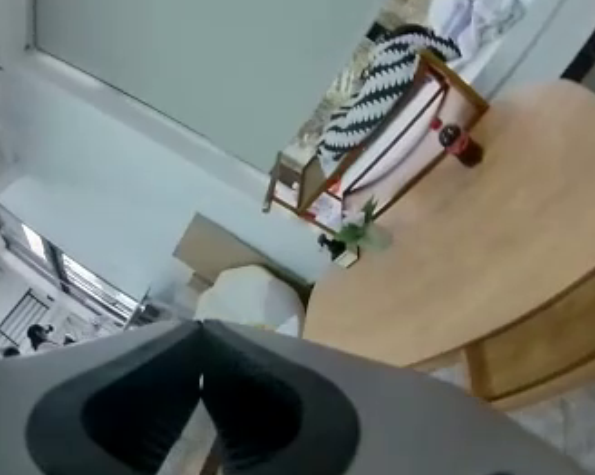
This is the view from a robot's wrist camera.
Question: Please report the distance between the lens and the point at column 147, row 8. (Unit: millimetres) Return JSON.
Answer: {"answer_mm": 845}

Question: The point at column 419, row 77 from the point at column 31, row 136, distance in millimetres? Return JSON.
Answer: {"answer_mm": 2285}

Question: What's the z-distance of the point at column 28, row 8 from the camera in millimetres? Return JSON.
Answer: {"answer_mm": 718}

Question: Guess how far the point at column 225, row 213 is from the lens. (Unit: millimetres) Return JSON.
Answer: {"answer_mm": 1507}

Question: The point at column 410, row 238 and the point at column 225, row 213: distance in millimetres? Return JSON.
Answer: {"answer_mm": 1028}

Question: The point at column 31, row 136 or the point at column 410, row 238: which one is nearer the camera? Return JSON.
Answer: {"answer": "point at column 410, row 238"}

